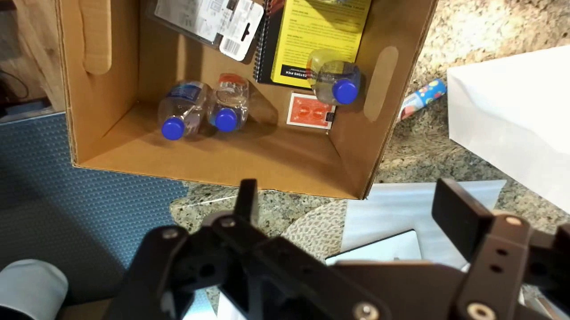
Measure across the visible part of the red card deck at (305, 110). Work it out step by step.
True span ~ 9.1 cm
Edge pixels: (288, 108), (333, 115)
Span in pixels = sqrt((333 - 288)**2 + (115 - 108)**2) = 46 px
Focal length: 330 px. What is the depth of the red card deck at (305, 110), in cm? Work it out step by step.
Distance from the camera = focal length * true span / span in pixels = 330 * 9.1 / 46 = 65.3 cm
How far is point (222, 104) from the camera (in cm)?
51.4
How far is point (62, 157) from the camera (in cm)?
156.0
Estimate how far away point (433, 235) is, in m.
0.694
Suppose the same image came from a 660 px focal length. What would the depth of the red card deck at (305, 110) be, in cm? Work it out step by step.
Distance from the camera = focal length * true span / span in pixels = 660 * 9.1 / 46 = 130.6 cm
